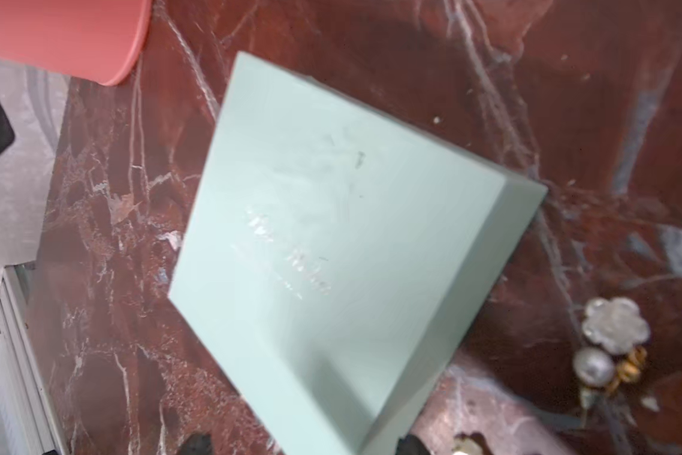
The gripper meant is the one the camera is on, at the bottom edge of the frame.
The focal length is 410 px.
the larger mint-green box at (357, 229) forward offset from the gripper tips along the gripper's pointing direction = 1.1 in
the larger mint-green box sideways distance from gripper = Right by 0.6 in
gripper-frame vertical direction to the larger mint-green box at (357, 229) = Up
